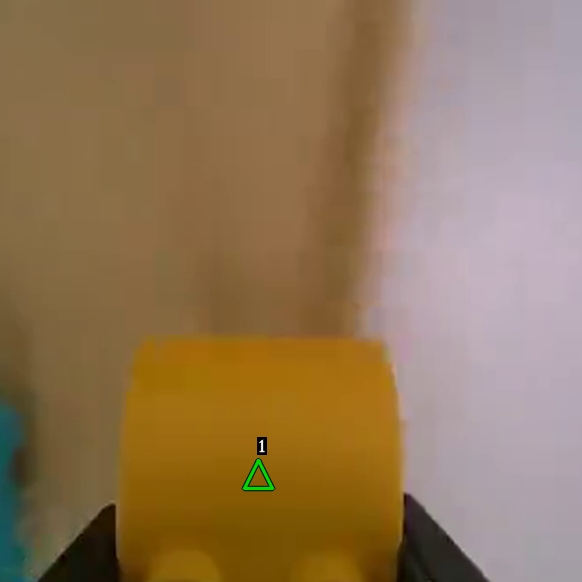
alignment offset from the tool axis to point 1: left: 0 cm, up: 2 cm
